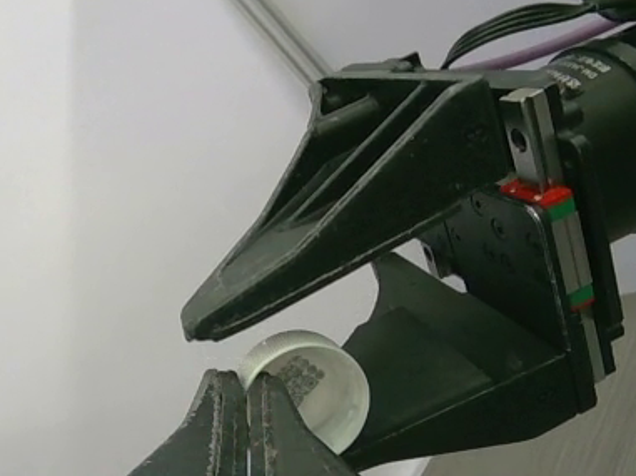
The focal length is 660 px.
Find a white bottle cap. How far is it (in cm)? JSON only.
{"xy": [324, 379], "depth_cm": 15.5}
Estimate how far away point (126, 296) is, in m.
0.744
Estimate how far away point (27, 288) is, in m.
0.692
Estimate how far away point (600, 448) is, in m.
0.664
